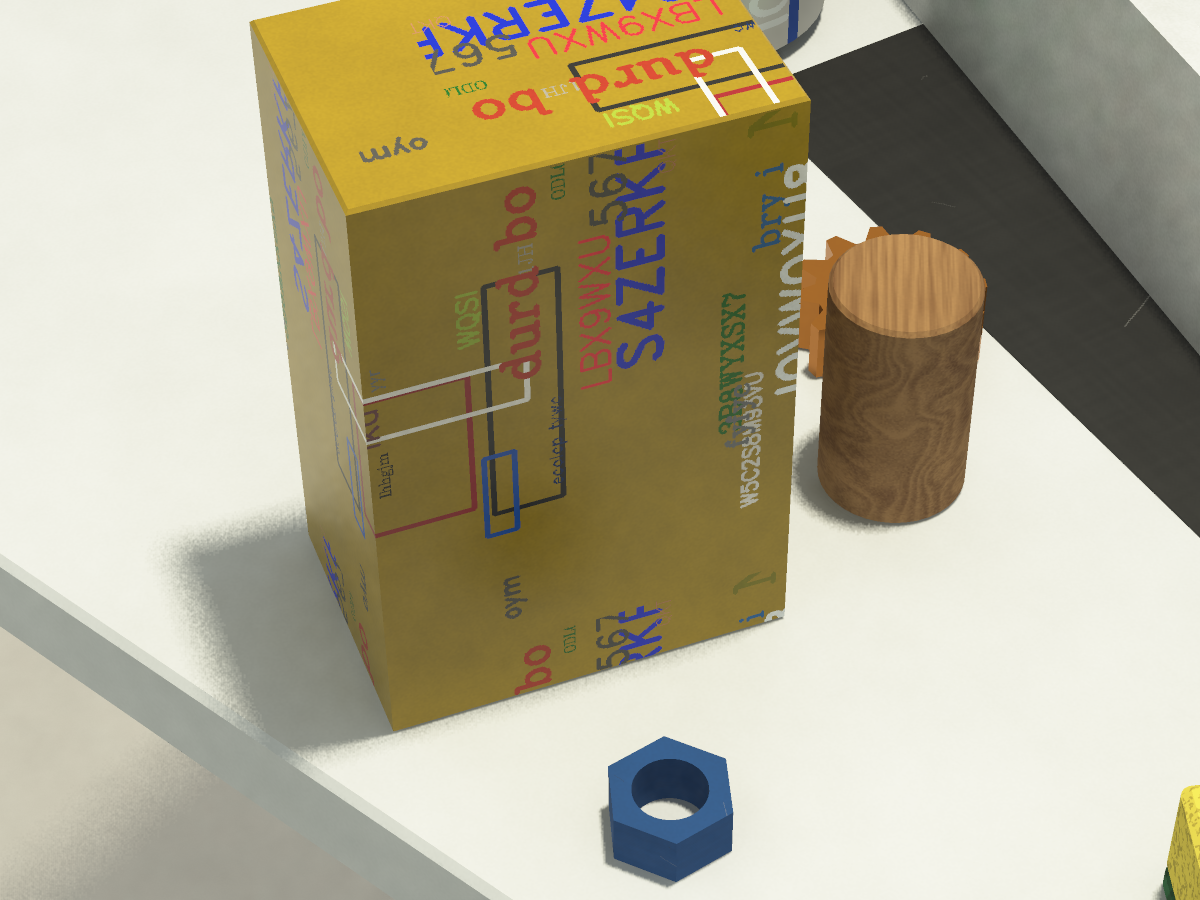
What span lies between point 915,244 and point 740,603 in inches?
3.66

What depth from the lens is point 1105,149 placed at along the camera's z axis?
75.9 cm

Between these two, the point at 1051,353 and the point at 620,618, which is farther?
the point at 1051,353

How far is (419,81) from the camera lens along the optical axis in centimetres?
57.9

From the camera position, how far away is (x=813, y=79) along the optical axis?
0.825 m

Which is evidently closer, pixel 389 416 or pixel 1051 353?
pixel 389 416

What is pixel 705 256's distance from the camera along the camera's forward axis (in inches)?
23.34

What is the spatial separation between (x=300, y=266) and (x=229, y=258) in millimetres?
165

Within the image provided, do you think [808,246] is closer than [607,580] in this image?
No

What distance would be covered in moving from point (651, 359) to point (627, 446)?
2.4cm

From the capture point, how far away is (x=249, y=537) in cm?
70.1

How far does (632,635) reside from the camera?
665 mm

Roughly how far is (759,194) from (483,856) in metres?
0.157

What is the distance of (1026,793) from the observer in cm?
64.4

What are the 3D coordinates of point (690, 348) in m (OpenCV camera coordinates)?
(0.019, -0.021, 0.609)

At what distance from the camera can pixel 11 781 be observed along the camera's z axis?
181.2cm

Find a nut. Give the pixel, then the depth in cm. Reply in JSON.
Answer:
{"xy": [675, 780], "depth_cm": 63.9}

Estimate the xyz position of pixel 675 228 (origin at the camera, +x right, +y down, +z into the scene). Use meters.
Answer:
(0.015, -0.044, 0.584)

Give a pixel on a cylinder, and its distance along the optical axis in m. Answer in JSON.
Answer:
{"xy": [899, 376], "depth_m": 0.668}
